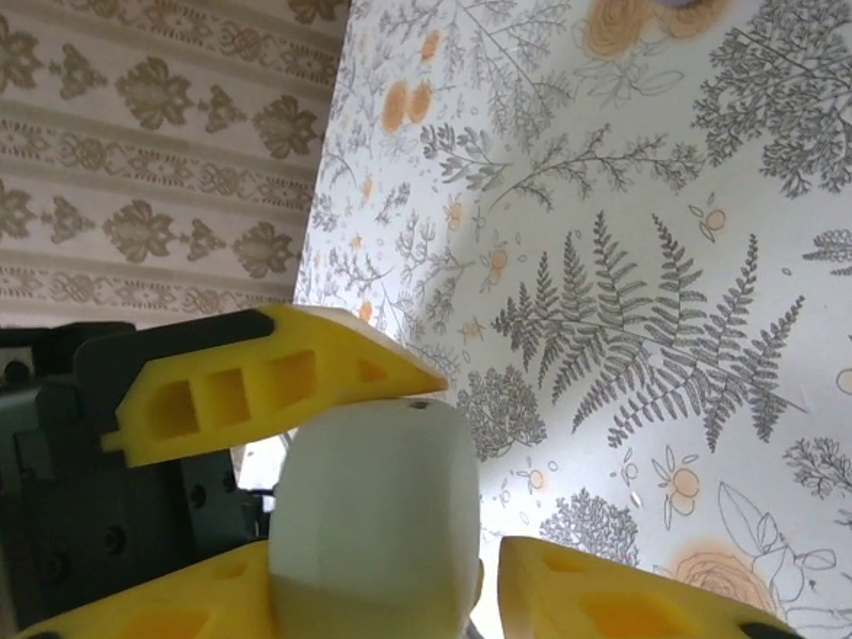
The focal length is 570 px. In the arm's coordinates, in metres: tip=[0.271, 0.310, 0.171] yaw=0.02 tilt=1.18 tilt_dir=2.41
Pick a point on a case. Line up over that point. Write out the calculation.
Case: pixel (374, 532)
Spot straight below the gripper: right of the image
Error right in the image: about 0.013 m (as if seen from straight overhead; perspective puts the point's pixel left of the landing spot)
Error up in the image: about 0.007 m
Image right, in the arm's axes = (cos(yaw), sin(yaw)) = (cos(0.02), sin(0.02)) = (1.000, 0.020)
Image up, in the arm's axes = (-sin(yaw), cos(yaw)) = (-0.020, 1.000)
Move = error right * image right + error up * image up = 0.013 * (1.000, 0.020) + 0.007 * (-0.020, 1.000) = (0.013, 0.007) m
Target = tip + move = (0.271, 0.310) + (0.013, 0.007) = (0.284, 0.317) m
Length of the move = sqrt(0.013^2 + 0.007^2) = 0.015 m
Lined up already (within 0.02 m)? 0.015 < 0.02, so yes
